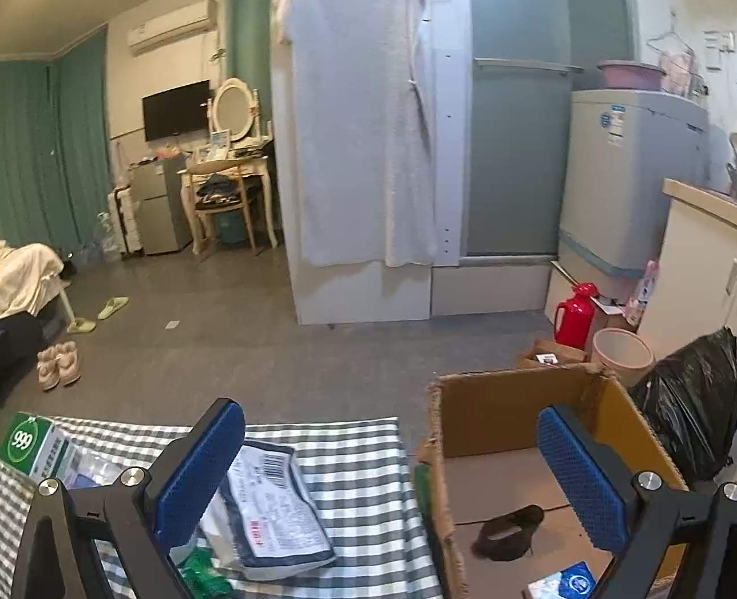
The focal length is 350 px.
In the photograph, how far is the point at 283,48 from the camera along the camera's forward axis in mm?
1034

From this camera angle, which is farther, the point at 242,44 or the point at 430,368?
the point at 242,44

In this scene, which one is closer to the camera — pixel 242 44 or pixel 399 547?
pixel 399 547

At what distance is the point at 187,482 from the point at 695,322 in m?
1.180

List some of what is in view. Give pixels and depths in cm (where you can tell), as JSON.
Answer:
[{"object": "packet", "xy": [273, 512], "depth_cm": 22.5}, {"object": "carton", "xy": [40, 445]}, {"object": "pack", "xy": [561, 594]}]

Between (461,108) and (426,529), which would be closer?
(426,529)

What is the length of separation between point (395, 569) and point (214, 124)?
3.102 meters

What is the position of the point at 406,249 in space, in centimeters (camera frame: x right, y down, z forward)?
(15.2, -20.3, 141.0)

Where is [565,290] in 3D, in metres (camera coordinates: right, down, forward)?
(0.853, -0.038, 1.372)

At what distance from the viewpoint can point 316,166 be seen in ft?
4.066

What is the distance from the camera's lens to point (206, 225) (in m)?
2.695

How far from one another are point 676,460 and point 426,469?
801 mm

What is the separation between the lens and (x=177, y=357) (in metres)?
1.430

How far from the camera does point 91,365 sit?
136.5 cm

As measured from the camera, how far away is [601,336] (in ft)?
3.344

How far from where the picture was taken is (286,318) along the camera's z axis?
5.530ft

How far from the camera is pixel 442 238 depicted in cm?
146.5

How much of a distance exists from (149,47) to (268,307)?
2837 millimetres
